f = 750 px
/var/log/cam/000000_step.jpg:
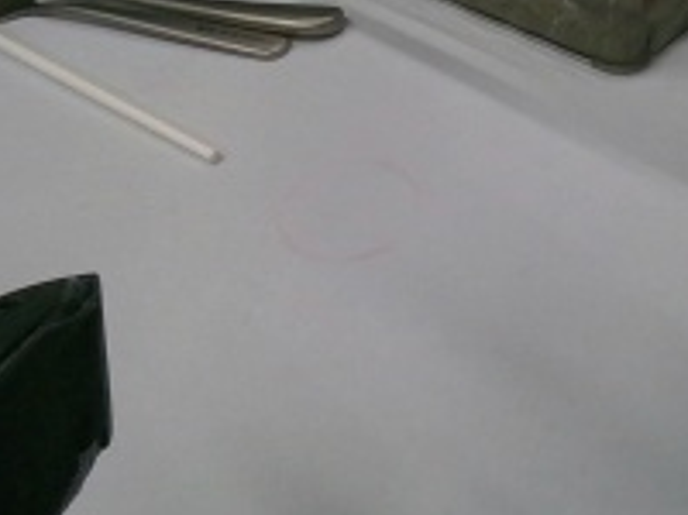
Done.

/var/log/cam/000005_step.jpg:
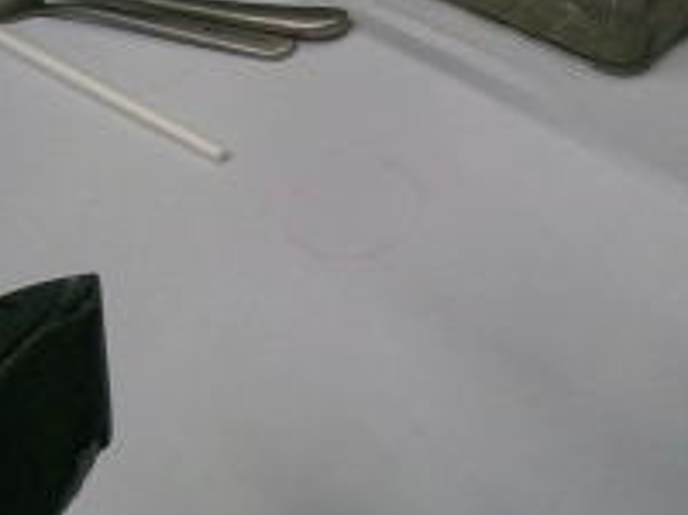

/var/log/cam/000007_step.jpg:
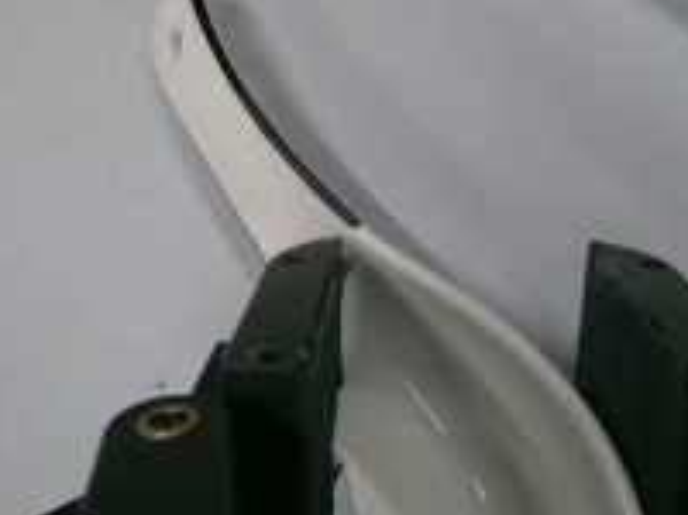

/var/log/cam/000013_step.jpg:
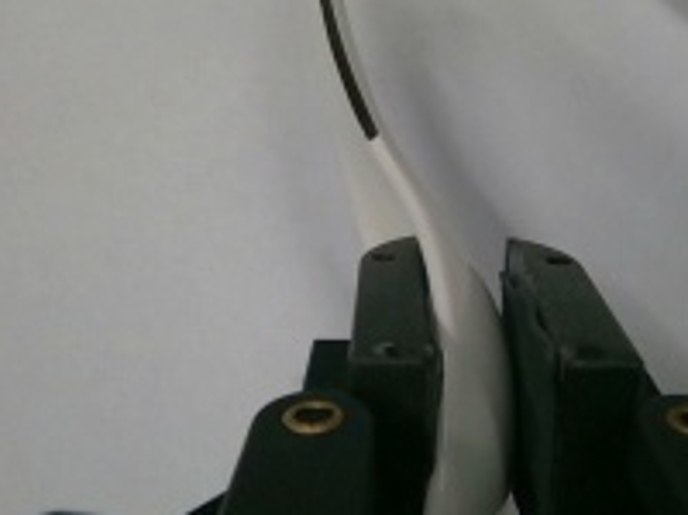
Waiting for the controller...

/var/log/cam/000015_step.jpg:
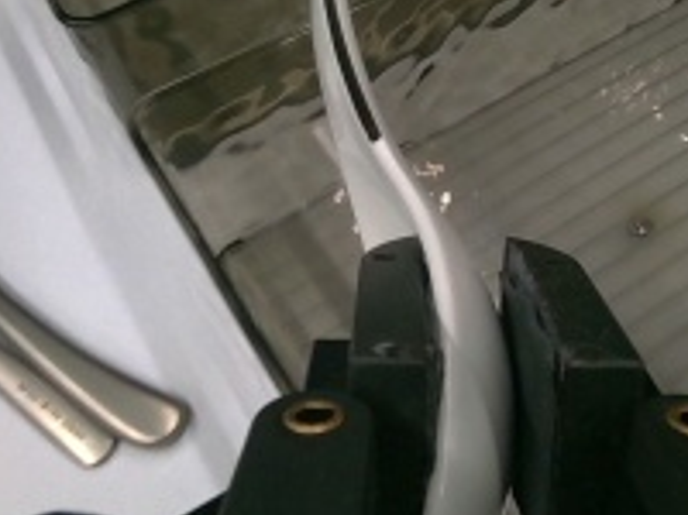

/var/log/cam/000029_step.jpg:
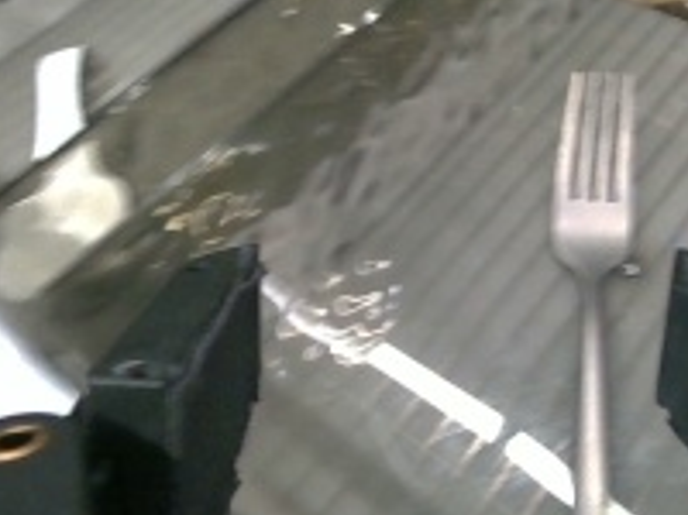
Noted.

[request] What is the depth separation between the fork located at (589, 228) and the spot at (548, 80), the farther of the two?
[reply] 44 mm.
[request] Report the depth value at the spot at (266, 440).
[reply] About 210 mm.
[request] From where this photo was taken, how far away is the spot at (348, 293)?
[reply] Approximately 230 mm.
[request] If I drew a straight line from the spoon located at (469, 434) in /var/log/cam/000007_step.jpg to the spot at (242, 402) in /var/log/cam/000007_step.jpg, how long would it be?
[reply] Close to 32 mm.
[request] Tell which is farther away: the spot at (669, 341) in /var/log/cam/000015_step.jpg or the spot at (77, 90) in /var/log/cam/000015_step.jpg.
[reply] That would be the spot at (77, 90) in /var/log/cam/000015_step.jpg.
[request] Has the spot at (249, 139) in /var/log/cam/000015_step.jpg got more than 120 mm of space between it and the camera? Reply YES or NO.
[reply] YES
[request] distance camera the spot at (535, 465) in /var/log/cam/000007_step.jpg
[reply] 82 mm or so.
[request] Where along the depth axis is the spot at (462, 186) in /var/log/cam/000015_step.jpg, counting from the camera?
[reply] 263 mm.
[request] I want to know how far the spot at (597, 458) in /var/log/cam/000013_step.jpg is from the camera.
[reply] Depth: 72 mm.
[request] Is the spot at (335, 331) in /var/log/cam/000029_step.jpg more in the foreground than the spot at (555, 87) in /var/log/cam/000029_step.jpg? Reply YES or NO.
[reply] YES
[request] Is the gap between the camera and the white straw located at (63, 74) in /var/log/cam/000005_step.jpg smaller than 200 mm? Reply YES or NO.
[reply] NO
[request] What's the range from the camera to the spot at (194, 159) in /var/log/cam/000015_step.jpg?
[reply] It's 279 mm away.
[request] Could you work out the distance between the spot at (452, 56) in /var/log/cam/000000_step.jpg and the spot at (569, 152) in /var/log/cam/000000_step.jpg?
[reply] approx 61 mm
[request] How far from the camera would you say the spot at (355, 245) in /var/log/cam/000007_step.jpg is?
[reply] Its depth is about 98 mm.
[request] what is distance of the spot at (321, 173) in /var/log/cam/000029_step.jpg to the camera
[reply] Maybe 234 mm.
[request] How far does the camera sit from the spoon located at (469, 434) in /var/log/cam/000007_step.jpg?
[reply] 88 mm from the camera.
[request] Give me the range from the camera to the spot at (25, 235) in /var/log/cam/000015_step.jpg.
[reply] Roughly 277 mm.
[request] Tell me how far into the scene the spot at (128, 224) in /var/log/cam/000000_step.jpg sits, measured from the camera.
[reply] About 221 mm from the camera.
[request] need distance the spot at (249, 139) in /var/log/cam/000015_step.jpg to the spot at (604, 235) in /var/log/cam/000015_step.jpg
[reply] Straight line: 132 mm.
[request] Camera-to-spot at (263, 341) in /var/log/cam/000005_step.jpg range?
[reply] Roughly 186 mm.
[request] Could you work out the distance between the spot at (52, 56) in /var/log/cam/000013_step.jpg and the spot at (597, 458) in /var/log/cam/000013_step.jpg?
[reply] About 160 mm apart.
